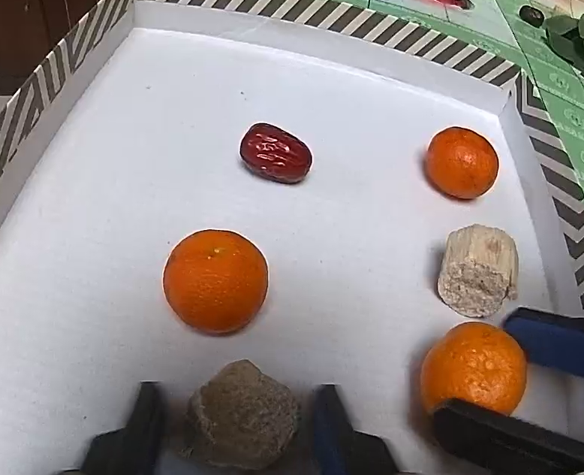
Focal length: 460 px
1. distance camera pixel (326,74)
Close to 240 millimeters.
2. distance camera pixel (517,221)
Close to 203 millimeters.
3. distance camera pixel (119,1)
Close to 205 millimeters.
